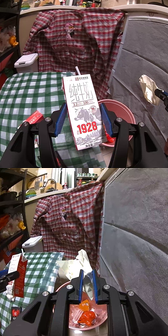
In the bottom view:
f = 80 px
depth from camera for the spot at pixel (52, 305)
2.4 inches
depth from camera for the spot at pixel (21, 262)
6.6 inches
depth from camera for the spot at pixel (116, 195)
8.4 inches
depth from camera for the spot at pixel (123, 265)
8.6 inches
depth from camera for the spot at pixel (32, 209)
26.5 inches
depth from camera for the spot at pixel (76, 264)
5.7 inches
